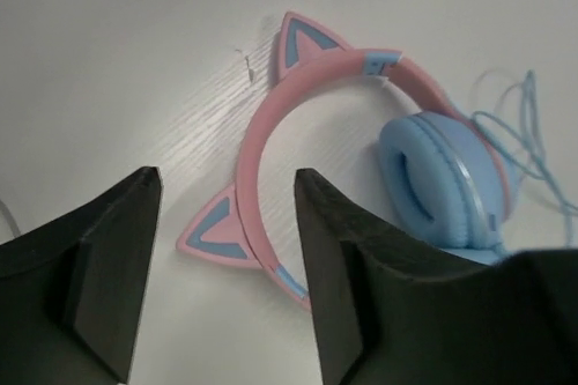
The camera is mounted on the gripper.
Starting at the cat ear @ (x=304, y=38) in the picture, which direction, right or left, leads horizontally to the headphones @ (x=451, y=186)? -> right
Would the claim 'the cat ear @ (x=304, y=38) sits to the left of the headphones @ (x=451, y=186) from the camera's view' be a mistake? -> no
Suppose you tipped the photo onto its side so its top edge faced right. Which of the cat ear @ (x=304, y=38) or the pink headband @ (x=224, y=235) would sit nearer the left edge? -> the pink headband
